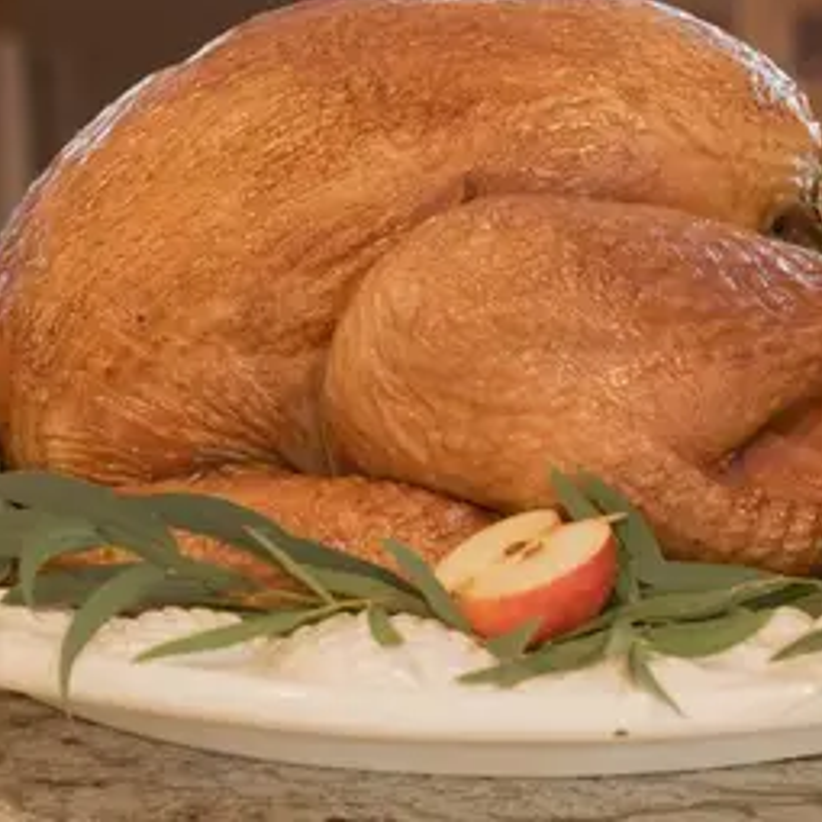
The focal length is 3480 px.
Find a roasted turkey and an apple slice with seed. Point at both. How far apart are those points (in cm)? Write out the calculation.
Roasted turkey: at (507, 282), depth ≈ 116.0 cm
Apple slice with seed: at (533, 575), depth ≈ 109.0 cm
Gap across the image ≈ 9.0 cm
Depth gap = 116.0 - 109.0 = 7.0 cm
Total distance = sqrt(gap across the image^2 + depth gap^2) = sqrt(9.0^2 + 7.0^2) = 11.4 cm
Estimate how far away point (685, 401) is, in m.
1.152
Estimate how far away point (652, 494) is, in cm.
114.2
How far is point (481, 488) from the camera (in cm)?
116.4
